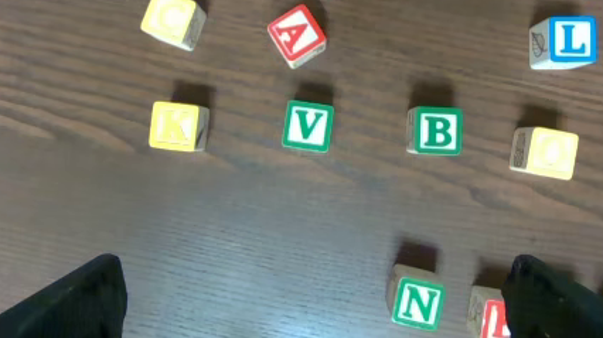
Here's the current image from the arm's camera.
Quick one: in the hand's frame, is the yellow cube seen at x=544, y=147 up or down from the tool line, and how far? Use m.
down 0.072 metres
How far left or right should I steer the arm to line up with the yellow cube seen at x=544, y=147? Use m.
right 0.150 metres
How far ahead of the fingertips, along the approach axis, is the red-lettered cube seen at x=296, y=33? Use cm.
about 22.3 centimetres
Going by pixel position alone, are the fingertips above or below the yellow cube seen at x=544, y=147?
below
